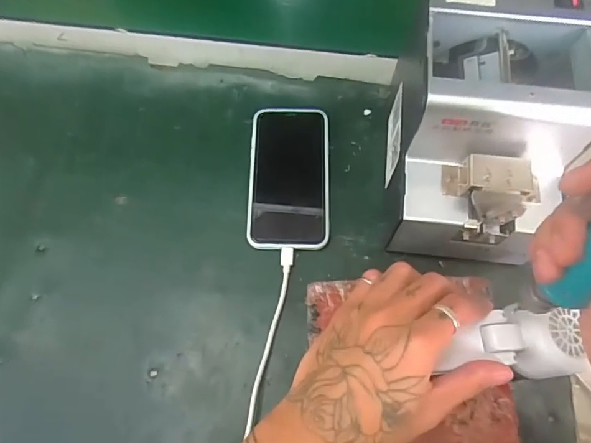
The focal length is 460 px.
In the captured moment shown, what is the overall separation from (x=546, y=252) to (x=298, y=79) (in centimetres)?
32.2

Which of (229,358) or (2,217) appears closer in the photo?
(229,358)

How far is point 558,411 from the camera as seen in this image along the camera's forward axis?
1.204 feet

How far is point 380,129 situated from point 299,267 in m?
0.165

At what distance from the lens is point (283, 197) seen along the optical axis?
431mm

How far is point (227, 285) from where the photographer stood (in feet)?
1.346

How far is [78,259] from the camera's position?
0.413 metres

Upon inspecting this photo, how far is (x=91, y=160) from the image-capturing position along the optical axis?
1.470 ft

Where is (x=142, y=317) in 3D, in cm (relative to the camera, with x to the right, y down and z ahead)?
(-13.4, 8.3, 40.5)

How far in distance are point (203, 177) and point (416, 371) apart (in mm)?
268

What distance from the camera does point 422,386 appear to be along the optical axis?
0.921 ft

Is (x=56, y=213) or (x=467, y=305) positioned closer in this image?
(x=467, y=305)

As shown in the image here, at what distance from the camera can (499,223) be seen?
1.142 ft

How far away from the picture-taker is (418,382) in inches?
11.00

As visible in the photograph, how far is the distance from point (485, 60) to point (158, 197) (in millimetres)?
304

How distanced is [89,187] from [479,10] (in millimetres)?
365

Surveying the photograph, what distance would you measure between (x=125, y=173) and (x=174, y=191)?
0.052 metres

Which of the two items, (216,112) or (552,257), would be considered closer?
(552,257)

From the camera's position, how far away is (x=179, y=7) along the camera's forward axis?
69.6 centimetres

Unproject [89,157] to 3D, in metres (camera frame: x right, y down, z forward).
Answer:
(-0.200, -0.062, 0.450)

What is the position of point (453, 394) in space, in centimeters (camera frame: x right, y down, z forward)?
(10.3, 11.3, 30.1)

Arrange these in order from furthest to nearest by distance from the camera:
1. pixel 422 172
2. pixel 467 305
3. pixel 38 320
pixel 38 320 → pixel 422 172 → pixel 467 305

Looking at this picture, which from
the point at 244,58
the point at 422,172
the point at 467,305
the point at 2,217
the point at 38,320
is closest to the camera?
the point at 467,305
